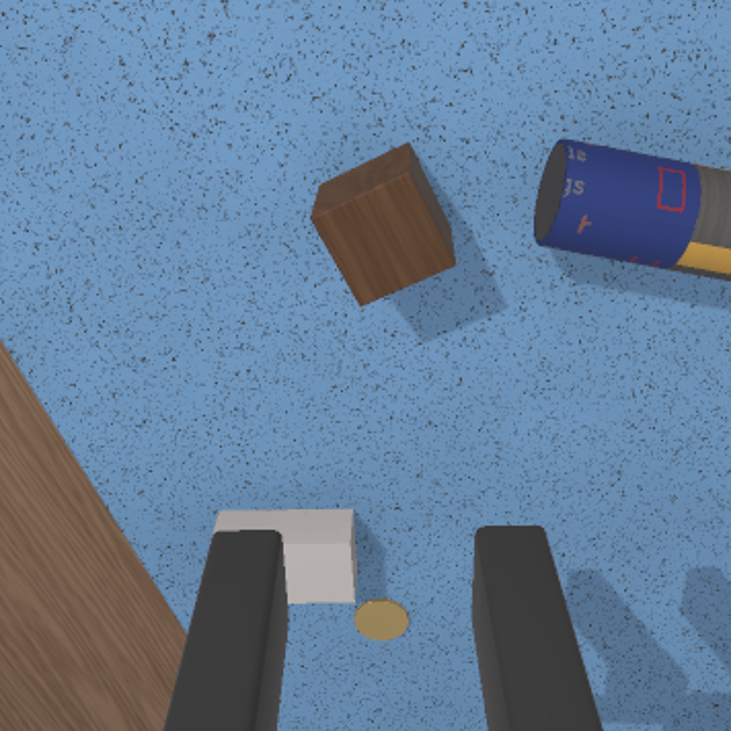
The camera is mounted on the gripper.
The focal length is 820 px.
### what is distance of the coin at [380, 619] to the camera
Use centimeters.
36.1 cm

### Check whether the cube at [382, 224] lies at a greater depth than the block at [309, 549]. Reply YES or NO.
NO

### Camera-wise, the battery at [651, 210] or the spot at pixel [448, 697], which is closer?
the battery at [651, 210]

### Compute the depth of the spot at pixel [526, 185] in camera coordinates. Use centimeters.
26.1 cm

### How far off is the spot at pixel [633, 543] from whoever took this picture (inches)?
13.2 in

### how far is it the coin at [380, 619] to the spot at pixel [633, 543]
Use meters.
0.110 m

